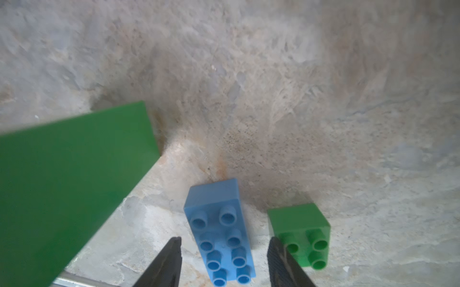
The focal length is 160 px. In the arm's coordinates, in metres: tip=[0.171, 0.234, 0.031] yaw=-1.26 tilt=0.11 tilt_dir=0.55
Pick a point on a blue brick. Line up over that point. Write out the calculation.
Blue brick: at (213, 204)
Going straight down, the gripper lands at: (224, 243)
Offset right in the image ≈ -0.007 m
Offset up in the image ≈ 0.025 m
Image right, in the arm's axes = (cos(yaw), sin(yaw)) = (cos(-1.26), sin(-1.26)) = (0.306, -0.952)
Image up, in the arm's axes = (-sin(yaw), cos(yaw)) = (0.952, 0.306)
Move = offset right × image right + offset up × image up = -0.007 × (0.306, -0.952) + 0.025 × (0.952, 0.306) = (0.022, 0.014) m
New position = tip + move = (0.171, 0.234) + (0.022, 0.014) = (0.193, 0.248) m
Distance to move = √(0.022² + 0.014²) = 0.026 m
Lined up before moving (within 0.02 m)? 0.026 ≥ 0.02, so no
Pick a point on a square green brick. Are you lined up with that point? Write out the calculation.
Square green brick: at (301, 226)
Going straight down, the gripper lands at: (224, 243)
Offset right in the image ≈ 0.044 m
Offset up in the image ≈ 0.010 m
Image right, in the arm's axes = (cos(yaw), sin(yaw)) = (cos(-1.26), sin(-1.26)) = (0.306, -0.952)
Image up, in the arm's axes = (-sin(yaw), cos(yaw)) = (0.952, 0.306)
Move = offset right × image right + offset up × image up = 0.044 × (0.306, -0.952) + 0.010 × (0.952, 0.306) = (0.023, -0.039) m
New position = tip + move = (0.171, 0.234) + (0.023, -0.039) = (0.194, 0.195) m
Distance to move = √(0.023² + (-0.039)²) = 0.045 m
Lined up (within 0.02 m)? 0.045 ≥ 0.02, so no
